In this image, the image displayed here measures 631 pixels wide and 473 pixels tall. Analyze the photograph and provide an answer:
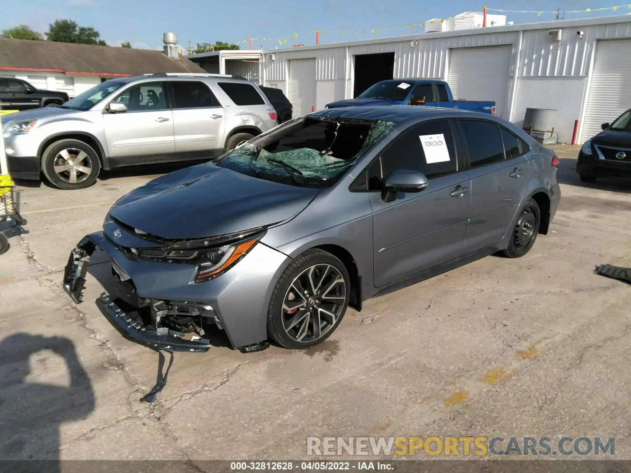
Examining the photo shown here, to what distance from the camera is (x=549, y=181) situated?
5754mm

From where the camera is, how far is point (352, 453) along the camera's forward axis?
2.79 metres

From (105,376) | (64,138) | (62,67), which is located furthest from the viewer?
(62,67)

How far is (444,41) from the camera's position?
66.2 feet

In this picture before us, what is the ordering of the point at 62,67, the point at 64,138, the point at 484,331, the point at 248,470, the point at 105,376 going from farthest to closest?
the point at 62,67
the point at 64,138
the point at 484,331
the point at 105,376
the point at 248,470

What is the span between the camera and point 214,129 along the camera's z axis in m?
9.67

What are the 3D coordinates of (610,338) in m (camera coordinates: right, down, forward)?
(2.35, 0.81, 4.08)

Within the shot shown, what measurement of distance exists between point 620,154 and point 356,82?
17.6m

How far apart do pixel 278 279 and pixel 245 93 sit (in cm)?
765

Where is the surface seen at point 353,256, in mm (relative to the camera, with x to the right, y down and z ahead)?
(287, 151, 3832)

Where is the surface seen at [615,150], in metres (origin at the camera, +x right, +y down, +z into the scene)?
(5.70, -1.64, 9.73)

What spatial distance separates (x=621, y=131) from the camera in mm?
10297

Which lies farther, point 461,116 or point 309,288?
point 461,116

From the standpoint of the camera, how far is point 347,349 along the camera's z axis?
3791 millimetres

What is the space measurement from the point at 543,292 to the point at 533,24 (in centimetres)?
1562

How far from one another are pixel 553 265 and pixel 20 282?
18.0 ft

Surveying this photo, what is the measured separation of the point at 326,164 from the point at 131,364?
2.13 m

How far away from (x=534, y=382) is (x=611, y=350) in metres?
0.88

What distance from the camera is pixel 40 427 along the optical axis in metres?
2.88

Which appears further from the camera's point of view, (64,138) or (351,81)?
(351,81)

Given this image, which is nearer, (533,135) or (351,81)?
(533,135)

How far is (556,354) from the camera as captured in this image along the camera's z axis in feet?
12.5

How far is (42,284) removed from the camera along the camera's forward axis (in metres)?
4.80
